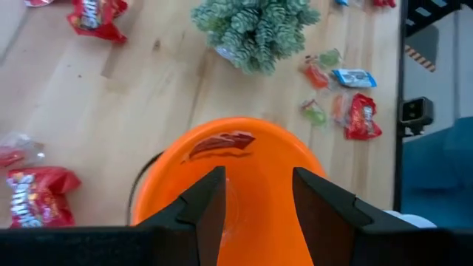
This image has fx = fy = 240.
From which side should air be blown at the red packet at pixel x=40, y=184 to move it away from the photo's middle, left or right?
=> Right
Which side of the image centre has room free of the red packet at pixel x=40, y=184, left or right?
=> Right
